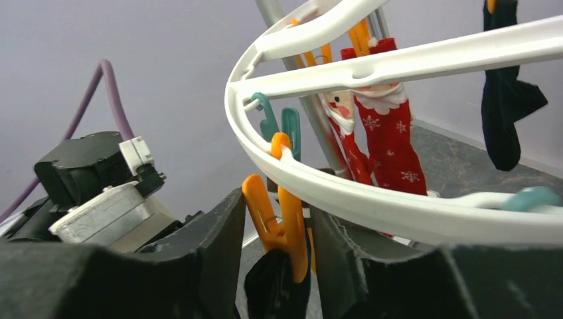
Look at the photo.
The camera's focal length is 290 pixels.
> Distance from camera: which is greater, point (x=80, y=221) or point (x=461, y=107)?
point (x=461, y=107)
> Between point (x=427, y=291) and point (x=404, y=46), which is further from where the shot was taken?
point (x=404, y=46)
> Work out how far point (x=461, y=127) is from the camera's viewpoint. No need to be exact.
665 mm
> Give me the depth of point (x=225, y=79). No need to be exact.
635 mm
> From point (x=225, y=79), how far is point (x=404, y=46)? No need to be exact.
431 mm
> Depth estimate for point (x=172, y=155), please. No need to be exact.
659 mm
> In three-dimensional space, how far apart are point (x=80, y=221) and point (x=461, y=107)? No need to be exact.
723 mm
